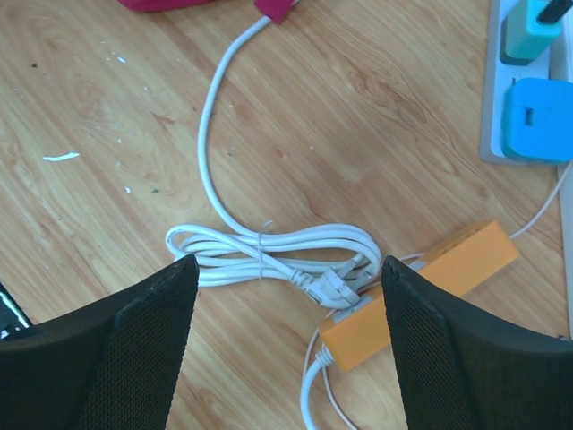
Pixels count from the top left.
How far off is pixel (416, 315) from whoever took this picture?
9.9 cm
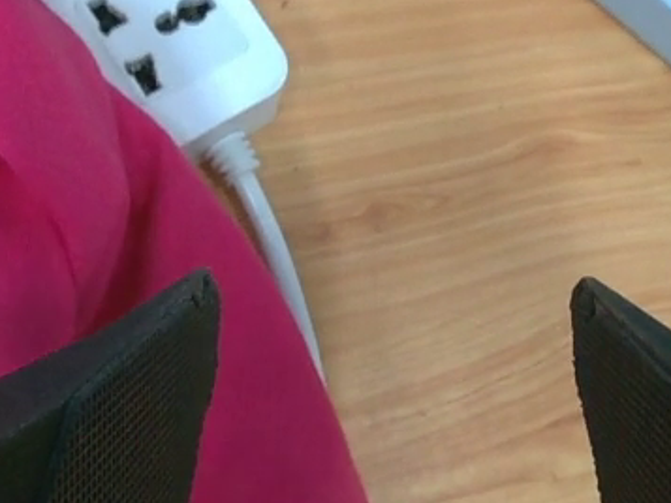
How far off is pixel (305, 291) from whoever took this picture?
24.5 cm
